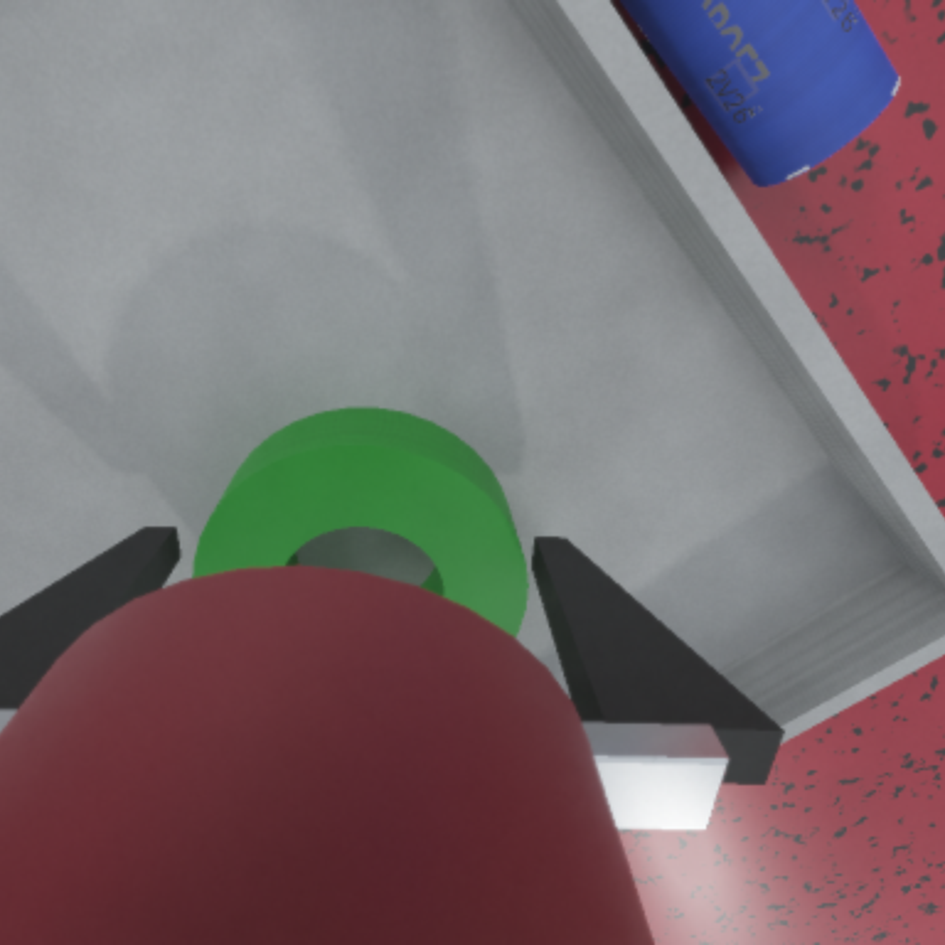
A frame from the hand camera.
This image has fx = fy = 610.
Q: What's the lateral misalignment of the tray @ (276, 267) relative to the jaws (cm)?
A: The sideways correction needed to align the end effector with the tray @ (276, 267) is 1.3 centimeters left.
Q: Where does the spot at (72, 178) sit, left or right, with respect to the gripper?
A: Horizontally, the spot at (72, 178) is offset from the gripper to the left.
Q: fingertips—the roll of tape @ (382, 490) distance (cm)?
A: Measured at the fingertips, my distance to the roll of tape @ (382, 490) is 2.2 centimeters.
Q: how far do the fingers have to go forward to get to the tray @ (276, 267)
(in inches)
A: Ignoring sideways offset, the tray @ (276, 267) is ahead of the fingertips along the tool axis by 0.3 inches.
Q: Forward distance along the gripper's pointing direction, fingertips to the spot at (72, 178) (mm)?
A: Projected onto the approach axis, the distance from the fingertips to the spot at (72, 178) comes to 6 millimeters.
